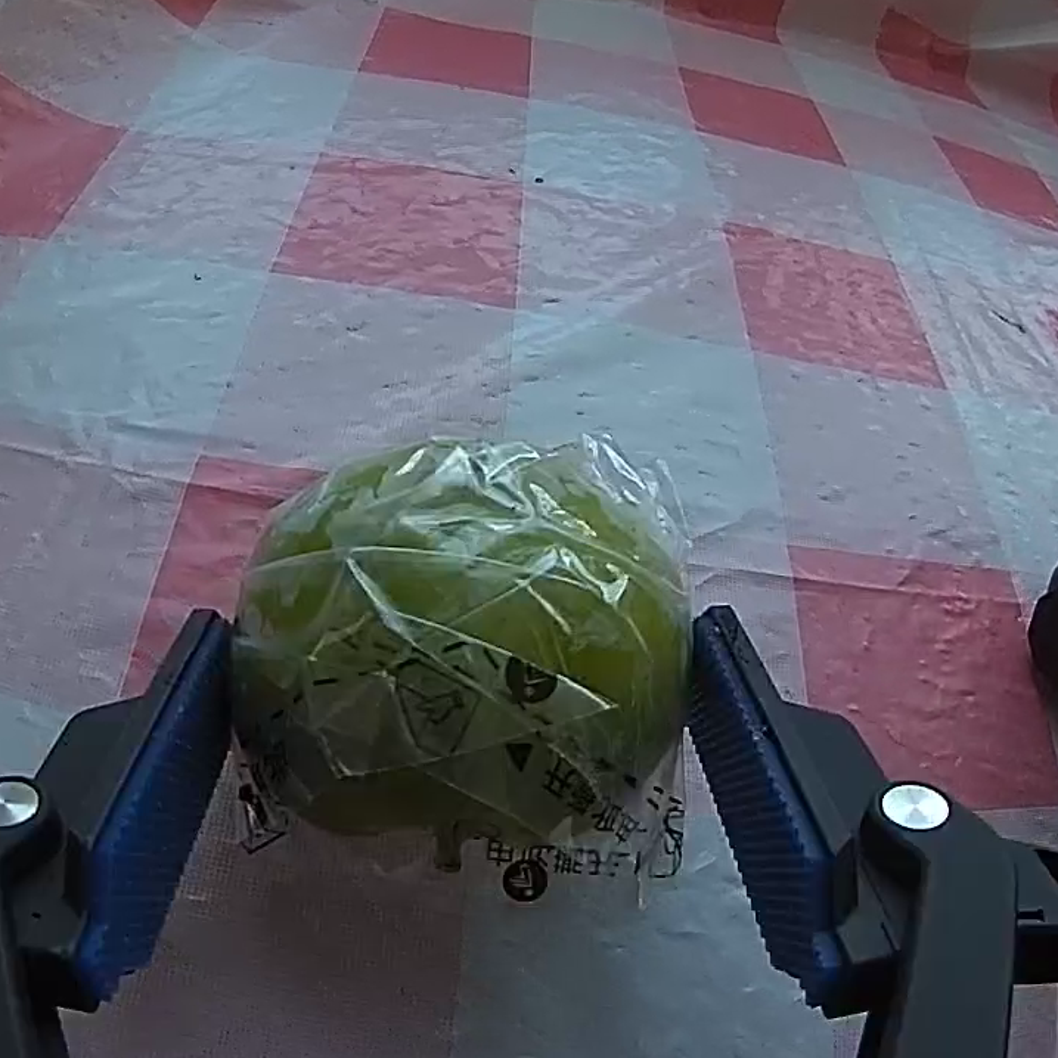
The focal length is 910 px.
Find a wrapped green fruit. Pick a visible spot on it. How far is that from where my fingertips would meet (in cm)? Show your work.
Where the fingertips would meet: at (462, 640), depth ≈ 13.1 cm
Wrapped green fruit: at (456, 649), depth ≈ 9.0 cm
Forward = object depth - fingertip depth = 9.0 - 13.1 = -4.1 cm
Right of the fingertips ≈ -0.1 cm
Down from the fingertips ≈ -1.0 cm
Straight-line distance = √(forward² + right² + down²) = √((-4.1)² + (-0.1)² + (-1.0)²) = 4.2 cm
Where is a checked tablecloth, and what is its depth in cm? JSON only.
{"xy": [195, 192], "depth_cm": 22.6}
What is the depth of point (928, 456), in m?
0.20
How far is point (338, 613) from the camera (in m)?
0.09
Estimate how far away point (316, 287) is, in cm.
20.5
